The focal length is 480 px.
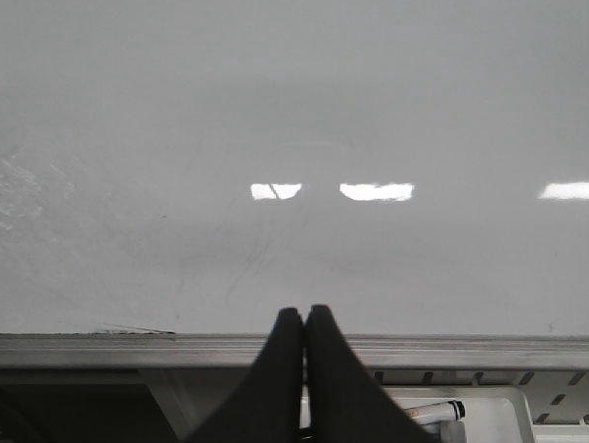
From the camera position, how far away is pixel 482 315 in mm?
271

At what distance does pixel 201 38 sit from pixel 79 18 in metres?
0.065

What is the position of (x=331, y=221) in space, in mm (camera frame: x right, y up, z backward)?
(21, 0, -267)

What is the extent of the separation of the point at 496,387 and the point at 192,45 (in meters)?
0.347

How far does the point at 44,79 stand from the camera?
26.4 cm

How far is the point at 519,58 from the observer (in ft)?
0.812

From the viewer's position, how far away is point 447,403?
1.306 feet

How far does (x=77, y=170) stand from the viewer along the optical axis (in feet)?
0.889

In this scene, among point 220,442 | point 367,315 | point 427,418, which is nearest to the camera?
point 220,442

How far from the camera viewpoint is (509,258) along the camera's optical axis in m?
0.265

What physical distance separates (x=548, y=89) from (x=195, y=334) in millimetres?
236

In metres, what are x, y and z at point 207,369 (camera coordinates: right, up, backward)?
(-0.050, -0.085, -0.280)

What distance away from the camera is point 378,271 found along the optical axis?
10.64 inches

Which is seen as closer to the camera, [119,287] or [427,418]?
[119,287]

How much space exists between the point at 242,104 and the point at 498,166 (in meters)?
0.143

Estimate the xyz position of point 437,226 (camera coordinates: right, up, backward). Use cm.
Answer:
(7.9, -0.3, -26.4)

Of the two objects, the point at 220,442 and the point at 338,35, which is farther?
the point at 338,35

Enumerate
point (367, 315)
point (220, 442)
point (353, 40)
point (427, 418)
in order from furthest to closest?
point (427, 418) → point (367, 315) → point (353, 40) → point (220, 442)

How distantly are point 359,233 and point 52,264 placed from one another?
0.579 ft

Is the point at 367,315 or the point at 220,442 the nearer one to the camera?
the point at 220,442

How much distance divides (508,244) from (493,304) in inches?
1.37

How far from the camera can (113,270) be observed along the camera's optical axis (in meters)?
0.279

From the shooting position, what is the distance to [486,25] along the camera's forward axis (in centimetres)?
24.5
